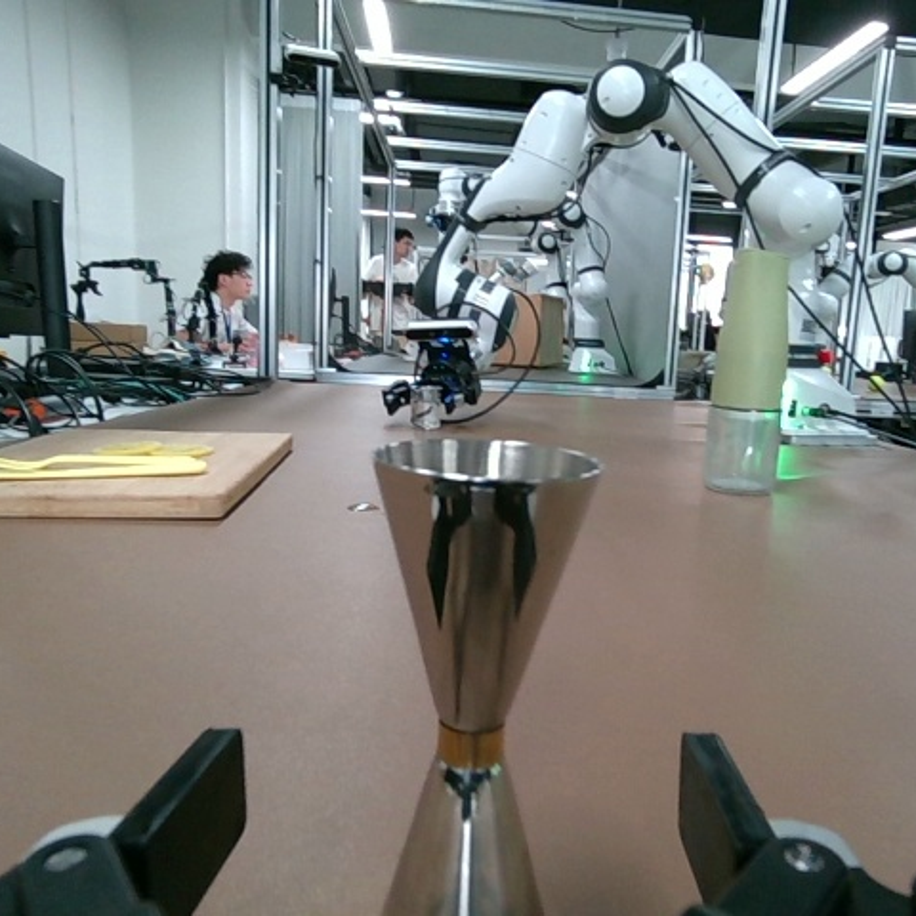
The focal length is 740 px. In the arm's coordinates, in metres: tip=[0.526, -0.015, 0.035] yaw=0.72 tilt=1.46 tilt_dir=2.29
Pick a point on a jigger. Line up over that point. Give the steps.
Jigger: pixel (487, 514)
Going straight down, the gripper lands at: (465, 751)
Offset right in the picture ≈ 0.004 m
Offset up in the picture ≈ -0.017 m (as if seen from straight overhead; perspective puts the point's pixel above the landing spot)
Picture right, in the arm's axes = (cos(yaw), sin(yaw)) = (cos(0.72), sin(0.72)) = (0.752, 0.659)
Picture up, in the arm's axes = (-sin(yaw), cos(yaw)) = (-0.659, 0.752)
Move = offset right × picture right + offset up × picture up = 0.004 × (0.752, 0.659) + (-0.017) × (-0.659, 0.752) = (0.014, -0.010) m
New position = tip + move = (0.526, -0.015) + (0.014, -0.010) = (0.540, -0.025) m
Length of the move = √(0.014² + (-0.010)²) = 0.017 m
Lined up before the move (within 0.02 m)? 0.017 < 0.02, so yes
